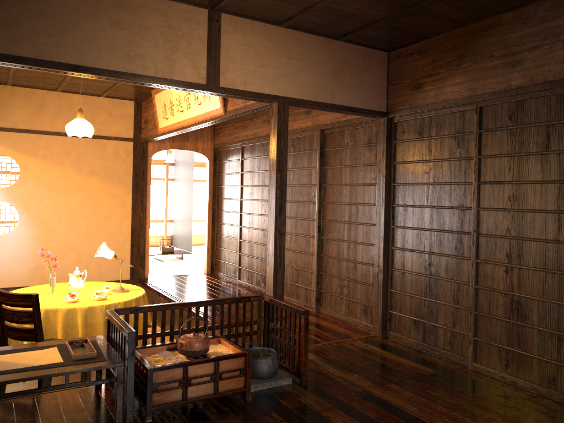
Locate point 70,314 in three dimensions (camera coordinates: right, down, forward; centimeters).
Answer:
(-182, 101, 421)

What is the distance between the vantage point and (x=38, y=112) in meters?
6.44

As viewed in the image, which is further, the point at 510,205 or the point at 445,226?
the point at 445,226

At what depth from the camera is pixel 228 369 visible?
2937 mm

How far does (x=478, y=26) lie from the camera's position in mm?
3639

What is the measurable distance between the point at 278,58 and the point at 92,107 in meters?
3.95

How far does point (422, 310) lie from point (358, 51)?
2.30 meters

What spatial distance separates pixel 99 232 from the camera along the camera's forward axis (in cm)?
686

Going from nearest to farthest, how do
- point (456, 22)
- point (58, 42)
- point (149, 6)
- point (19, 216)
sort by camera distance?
point (58, 42)
point (149, 6)
point (456, 22)
point (19, 216)

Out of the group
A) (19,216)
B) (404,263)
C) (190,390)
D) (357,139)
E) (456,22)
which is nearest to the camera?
(190,390)

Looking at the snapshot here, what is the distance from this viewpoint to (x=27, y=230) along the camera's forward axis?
6392 mm

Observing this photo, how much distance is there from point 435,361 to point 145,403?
2256 mm

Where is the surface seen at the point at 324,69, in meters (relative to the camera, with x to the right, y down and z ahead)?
(0.36, -1.07, 4.07)

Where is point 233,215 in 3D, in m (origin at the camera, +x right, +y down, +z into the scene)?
(-0.72, 0.27, 7.24)

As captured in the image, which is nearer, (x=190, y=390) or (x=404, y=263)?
(x=190, y=390)

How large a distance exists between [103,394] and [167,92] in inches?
148

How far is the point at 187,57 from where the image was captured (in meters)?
3.45

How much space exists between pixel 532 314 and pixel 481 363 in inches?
22.9

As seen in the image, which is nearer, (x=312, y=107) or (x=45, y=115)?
(x=312, y=107)

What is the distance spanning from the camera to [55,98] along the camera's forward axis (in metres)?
6.55

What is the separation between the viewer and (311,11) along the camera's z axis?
11.5 ft

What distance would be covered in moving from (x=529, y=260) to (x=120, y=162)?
5.52m

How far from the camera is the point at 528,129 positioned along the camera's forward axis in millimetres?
3308
